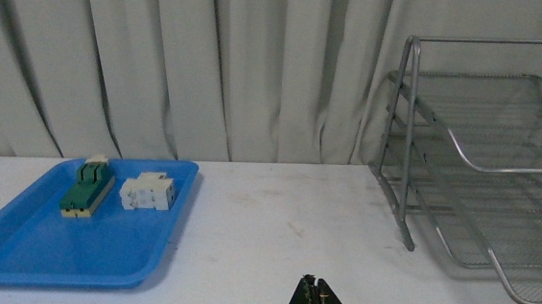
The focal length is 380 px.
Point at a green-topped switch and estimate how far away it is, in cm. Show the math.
Position in the image: (86, 187)
Endpoints: (75, 181), (103, 200)
Size in pixels = sqrt((103 - 75)^2 + (200 - 181)^2) = 34 px
Real size: about 5.6 cm
Distance = focal length * real size / size in pixels = 380 * 5.6 / 34 = 62.6 cm
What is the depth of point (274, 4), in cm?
60.4
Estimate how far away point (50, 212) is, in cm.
60.8
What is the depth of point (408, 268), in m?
0.507
